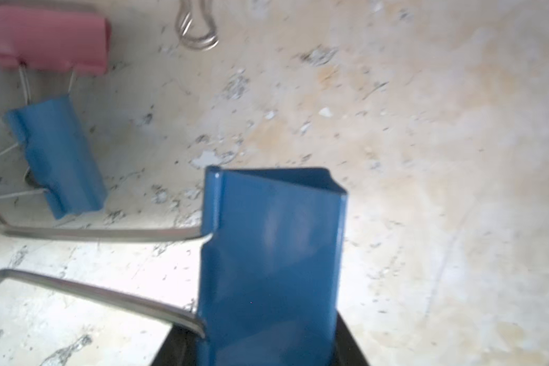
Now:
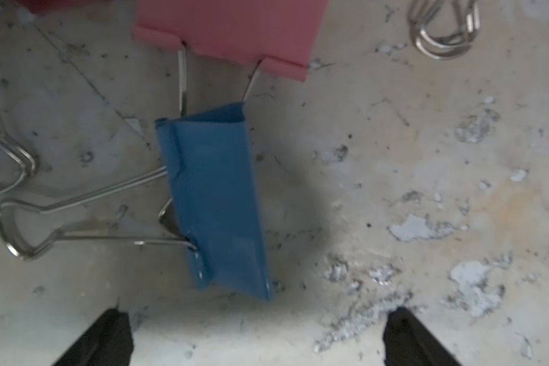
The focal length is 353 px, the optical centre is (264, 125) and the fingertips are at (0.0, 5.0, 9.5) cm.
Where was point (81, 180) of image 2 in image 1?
out of view
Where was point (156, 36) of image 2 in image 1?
[2, 60]
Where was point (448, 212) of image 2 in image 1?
[229, 145]
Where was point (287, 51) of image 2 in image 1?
[92, 57]
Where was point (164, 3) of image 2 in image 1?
[3, 38]
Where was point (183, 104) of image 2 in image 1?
[28, 101]
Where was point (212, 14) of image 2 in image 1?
[35, 42]
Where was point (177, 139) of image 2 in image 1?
[20, 118]
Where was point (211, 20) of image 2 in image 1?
[35, 45]
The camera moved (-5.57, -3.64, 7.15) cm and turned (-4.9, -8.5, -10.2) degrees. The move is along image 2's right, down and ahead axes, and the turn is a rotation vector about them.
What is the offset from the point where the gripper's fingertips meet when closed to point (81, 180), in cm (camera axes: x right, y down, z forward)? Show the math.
In image 1: out of view, so can't triangulate
Depth ~ 11.0 cm
Right of the camera = (x - centre x) * depth / focal length = (81 - 264) * 11.0 / 353 = -5.7 cm
Down from the camera = (y - centre y) * depth / focal length = (180 - 125) * 11.0 / 353 = 1.7 cm
Offset = (right, down, depth) - fingertips = (-5.7, 1.7, 11.0) - (0.0, 5.0, 9.5) = (-5.7, -3.3, 1.5) cm
Between the fingers? no
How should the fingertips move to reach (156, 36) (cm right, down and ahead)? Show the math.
In image 1: (2, 60)
Lens distortion: small
With the camera's turn undone = (2, 60) rotated by (4.9, 8.5, 10.2) degrees = (87, -3)
Shift in x = 87 - 156 = -69 px
Pixels from centre = 87 - 264 = -177 px
Depth = (focal length * move right - pixels from centre * move ahead) / shift = (353 * (-5.57) - (-177) * 7.15) / (-69) = (-1966.21 - (-1265.55)) / (-69) = -700.66 / (-69) = 10.2 cm
Right of the camera = (x - centre x) * depth / focal length = (156 - 264) * 10.2 / 353 = -3.1 cm
Down from the camera = (y - centre y) * depth / focal length = (36 - 125) * 10.2 / 353 = -2.6 cm
Offset = (right, down, depth) - fingertips = (-3.1, -2.6, 10.2) - (0.0, 5.0, 9.5) = (-3.1, -7.6, 0.7) cm
Between the fingers? no
